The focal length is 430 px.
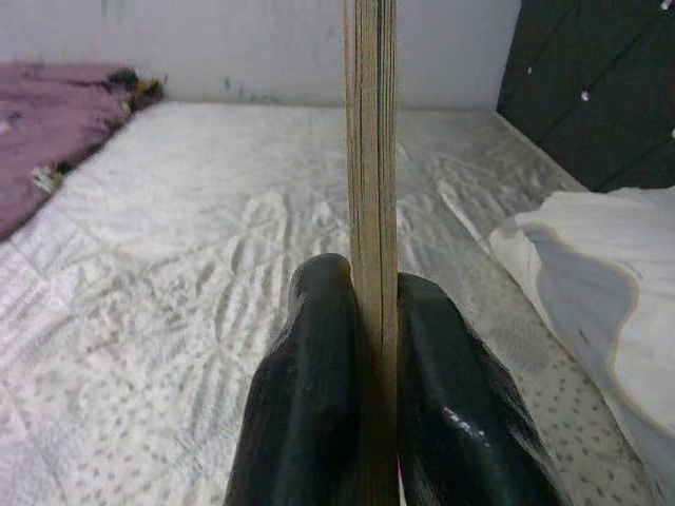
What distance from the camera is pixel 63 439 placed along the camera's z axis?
0.43 metres

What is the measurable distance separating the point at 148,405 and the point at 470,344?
0.48 meters

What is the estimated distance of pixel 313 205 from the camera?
32.66 inches

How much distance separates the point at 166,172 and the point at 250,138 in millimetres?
259

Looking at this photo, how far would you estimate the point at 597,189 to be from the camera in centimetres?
89.7

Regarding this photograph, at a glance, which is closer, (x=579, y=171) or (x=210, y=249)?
(x=210, y=249)

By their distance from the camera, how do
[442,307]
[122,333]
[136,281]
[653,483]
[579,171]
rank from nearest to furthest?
[442,307] < [653,483] < [122,333] < [136,281] < [579,171]

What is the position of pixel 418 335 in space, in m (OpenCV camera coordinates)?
(0.013, 0.013, 0.069)

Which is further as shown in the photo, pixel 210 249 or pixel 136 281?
pixel 210 249

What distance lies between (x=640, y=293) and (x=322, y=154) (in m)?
0.74

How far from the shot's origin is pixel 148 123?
115.2 centimetres

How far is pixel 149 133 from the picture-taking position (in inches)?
43.09

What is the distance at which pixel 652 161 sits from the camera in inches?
30.04

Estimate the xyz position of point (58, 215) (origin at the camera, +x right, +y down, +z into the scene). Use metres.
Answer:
(-0.503, -0.066, 0.765)

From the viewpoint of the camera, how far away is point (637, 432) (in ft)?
1.31

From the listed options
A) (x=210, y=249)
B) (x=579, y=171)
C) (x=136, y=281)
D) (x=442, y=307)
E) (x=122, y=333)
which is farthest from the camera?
(x=579, y=171)

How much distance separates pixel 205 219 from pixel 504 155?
74.1 cm

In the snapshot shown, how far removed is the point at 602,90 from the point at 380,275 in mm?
1022

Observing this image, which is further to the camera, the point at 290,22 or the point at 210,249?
the point at 290,22

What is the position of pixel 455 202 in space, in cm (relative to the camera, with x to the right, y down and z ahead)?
(23.2, -10.0, 86.6)

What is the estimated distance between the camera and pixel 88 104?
3.686 ft

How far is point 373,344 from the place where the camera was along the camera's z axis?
7.9 cm

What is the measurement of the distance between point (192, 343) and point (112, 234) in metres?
0.31
